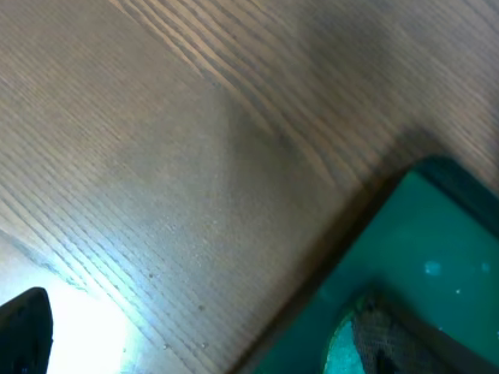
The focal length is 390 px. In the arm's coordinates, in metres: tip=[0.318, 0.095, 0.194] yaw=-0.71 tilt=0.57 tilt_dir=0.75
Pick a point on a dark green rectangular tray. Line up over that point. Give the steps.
Dark green rectangular tray: at (467, 244)
Where the gripper would land: (183, 245)
Error right in the image ≈ 0.222 m
Error up in the image ≈ 0.002 m
Image right, in the arm's axes = (cos(yaw), sin(yaw)) = (cos(-0.71), sin(-0.71)) = (0.758, -0.652)
Image up, in the arm's axes = (-sin(yaw), cos(yaw)) = (0.652, 0.758)
Move = error right × image right + error up × image up = 0.222 × (0.758, -0.652) + 0.002 × (0.652, 0.758) = (0.170, -0.143) m
Goal = tip + move = (0.318, 0.095) + (0.170, -0.143) = (0.488, -0.048) m
Length of the move = √(0.170² + (-0.143)²) = 0.222 m
Lined up before moving (within 0.02 m)? 0.222 ≥ 0.02, so no
